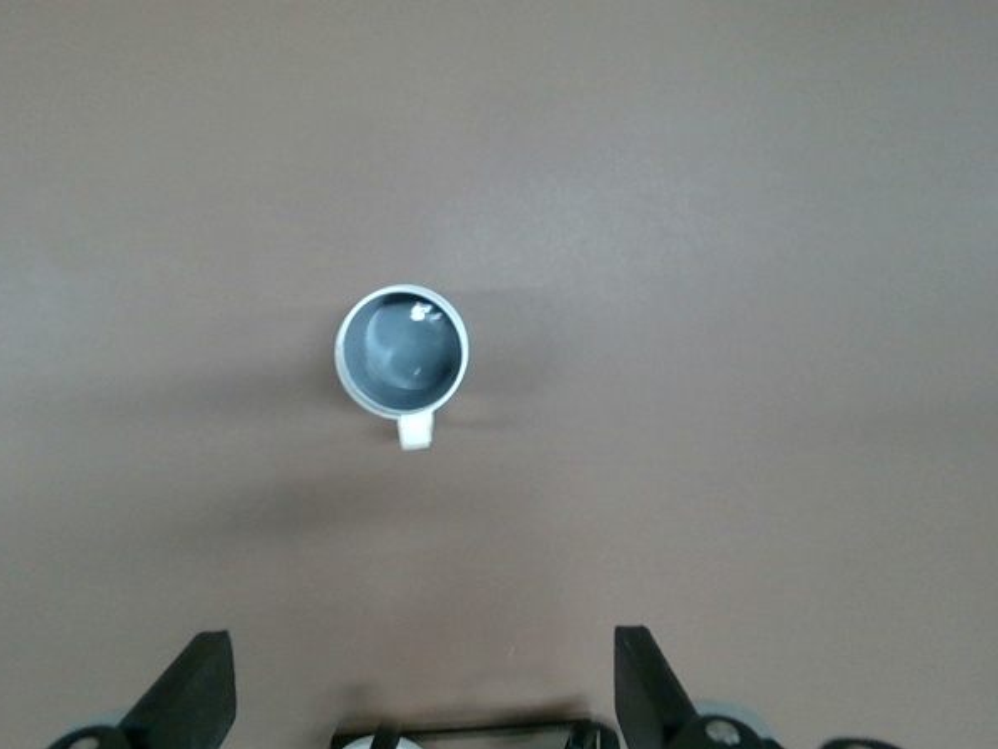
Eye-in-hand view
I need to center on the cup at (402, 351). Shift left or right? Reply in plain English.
The cup at (402, 351) is positioned to the gripper's left.

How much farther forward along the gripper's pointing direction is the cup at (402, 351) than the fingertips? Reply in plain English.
In the pointing direction, the distance still to close between the jaws and the cup at (402, 351) is 33.8 cm.

